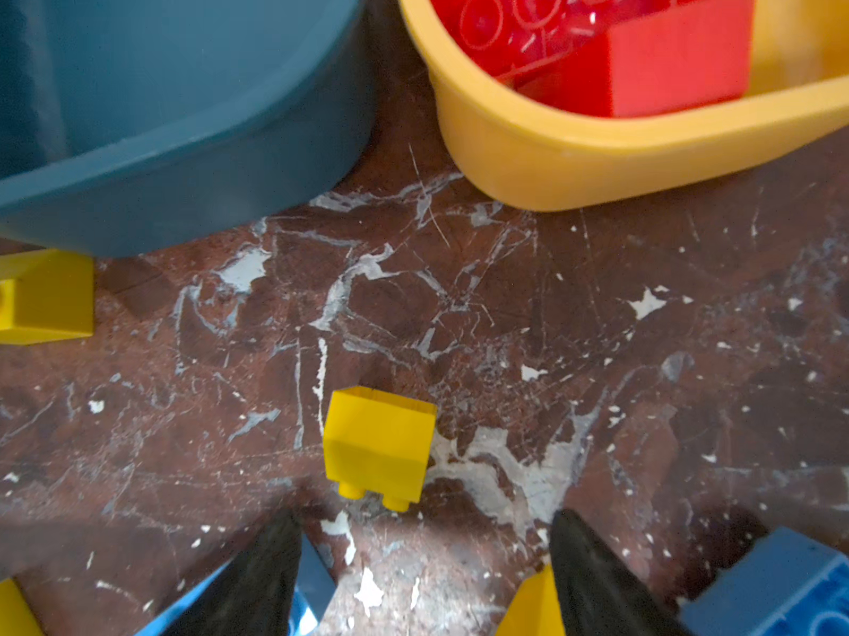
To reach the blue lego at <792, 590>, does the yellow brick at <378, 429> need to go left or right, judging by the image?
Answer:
right
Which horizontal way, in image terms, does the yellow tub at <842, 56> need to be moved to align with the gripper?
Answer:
left
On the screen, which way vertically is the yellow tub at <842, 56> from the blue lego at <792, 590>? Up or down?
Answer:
up
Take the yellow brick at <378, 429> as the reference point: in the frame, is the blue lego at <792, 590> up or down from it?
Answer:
down
